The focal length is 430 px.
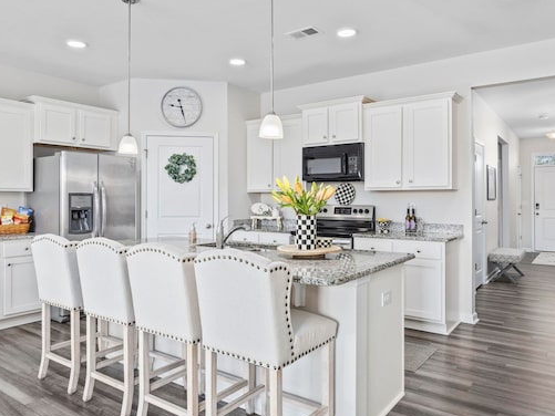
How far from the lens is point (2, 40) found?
385cm

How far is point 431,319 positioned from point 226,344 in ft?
8.58

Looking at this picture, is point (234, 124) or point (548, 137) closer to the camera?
point (234, 124)

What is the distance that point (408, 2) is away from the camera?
313cm

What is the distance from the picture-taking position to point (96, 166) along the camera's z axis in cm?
455

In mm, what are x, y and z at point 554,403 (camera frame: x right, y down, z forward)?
(1670, 1179, 2587)

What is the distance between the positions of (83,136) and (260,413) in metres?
3.81

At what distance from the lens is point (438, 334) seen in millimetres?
3942

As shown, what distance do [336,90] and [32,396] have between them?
425cm

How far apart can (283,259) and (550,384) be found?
202cm

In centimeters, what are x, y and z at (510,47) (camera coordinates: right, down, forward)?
(220, -153, 405)

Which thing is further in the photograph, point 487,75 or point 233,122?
point 233,122

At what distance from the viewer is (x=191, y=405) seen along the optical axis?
2127 mm

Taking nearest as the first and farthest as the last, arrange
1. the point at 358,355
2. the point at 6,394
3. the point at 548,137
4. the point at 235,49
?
the point at 358,355 < the point at 6,394 < the point at 235,49 < the point at 548,137

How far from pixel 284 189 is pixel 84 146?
344 centimetres

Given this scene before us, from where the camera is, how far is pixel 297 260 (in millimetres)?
2389

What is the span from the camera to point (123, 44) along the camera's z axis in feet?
13.0

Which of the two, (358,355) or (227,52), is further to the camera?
(227,52)

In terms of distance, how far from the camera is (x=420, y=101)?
4236 mm

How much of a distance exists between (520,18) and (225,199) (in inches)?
137

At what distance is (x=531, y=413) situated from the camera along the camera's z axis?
247 cm

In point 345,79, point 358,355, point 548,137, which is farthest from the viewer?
point 548,137

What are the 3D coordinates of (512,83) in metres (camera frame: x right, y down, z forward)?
(2.26, -1.20, 4.12)
